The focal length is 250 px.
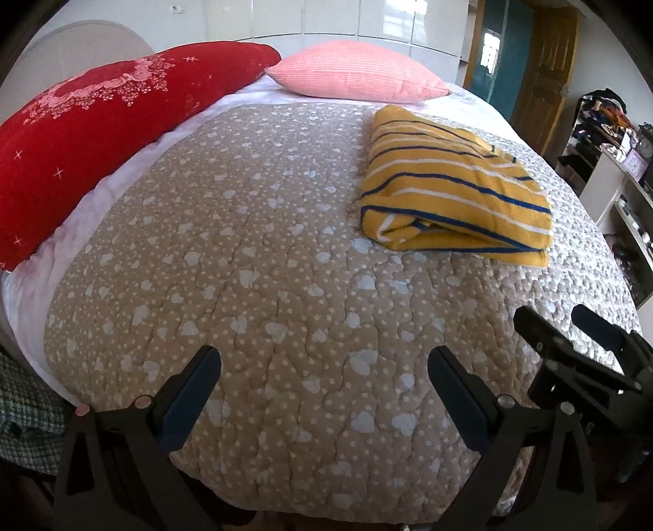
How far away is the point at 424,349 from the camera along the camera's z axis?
150 mm

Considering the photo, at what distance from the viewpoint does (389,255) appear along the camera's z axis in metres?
0.202

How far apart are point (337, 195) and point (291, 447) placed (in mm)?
225

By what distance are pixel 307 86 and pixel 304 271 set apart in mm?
505

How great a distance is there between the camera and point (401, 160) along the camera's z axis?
0.202m

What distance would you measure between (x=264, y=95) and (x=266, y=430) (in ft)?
2.286

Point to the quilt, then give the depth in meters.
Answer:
(261,253), 0.199 meters

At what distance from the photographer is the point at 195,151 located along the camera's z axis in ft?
1.057

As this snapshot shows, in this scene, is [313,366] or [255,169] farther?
[255,169]

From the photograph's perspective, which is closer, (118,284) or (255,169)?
(118,284)

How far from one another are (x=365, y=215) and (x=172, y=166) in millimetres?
295

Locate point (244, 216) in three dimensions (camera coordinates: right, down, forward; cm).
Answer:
(-7.5, -5.5, 22.8)

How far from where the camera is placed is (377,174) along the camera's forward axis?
0.213 metres

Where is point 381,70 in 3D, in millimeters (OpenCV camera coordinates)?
(126, -443, 403)

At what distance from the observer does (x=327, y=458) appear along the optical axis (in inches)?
4.57

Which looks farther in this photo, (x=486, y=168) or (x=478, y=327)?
(x=486, y=168)

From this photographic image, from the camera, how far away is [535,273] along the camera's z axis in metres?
0.194

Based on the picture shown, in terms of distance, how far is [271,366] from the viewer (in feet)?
0.477
